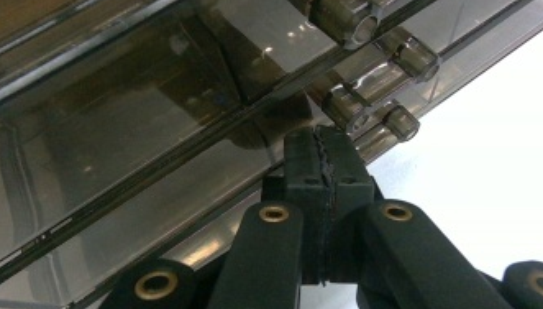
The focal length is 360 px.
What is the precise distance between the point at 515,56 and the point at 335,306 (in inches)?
5.25

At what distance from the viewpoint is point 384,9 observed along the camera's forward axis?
0.220ft

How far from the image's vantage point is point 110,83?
0.062 metres

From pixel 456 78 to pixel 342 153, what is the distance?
0.085 metres

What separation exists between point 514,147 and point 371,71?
0.289ft

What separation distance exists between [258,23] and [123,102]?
2.9cm

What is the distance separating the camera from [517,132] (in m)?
0.140

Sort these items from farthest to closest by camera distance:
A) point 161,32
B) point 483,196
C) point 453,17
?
point 483,196 → point 453,17 → point 161,32

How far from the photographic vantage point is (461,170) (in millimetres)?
137

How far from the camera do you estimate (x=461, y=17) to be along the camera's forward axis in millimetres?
93

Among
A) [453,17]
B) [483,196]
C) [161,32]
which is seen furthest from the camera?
[483,196]

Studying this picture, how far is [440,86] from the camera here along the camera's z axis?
137 mm

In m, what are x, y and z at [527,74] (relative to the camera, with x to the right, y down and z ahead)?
(0.111, -0.034, 0.149)

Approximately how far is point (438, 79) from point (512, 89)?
5.0cm

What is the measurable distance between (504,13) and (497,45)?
0.097ft

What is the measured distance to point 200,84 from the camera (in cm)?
7.2

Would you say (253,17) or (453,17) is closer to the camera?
(253,17)

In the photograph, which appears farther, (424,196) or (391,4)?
(424,196)

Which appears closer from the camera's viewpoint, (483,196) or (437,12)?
(437,12)

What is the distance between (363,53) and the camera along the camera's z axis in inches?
3.65

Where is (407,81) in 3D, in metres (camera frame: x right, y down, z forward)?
(0.034, -0.018, 0.087)

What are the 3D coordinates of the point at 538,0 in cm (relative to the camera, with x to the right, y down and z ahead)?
(9.4, -5.4, 12.0)

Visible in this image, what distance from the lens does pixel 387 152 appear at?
0.145 m
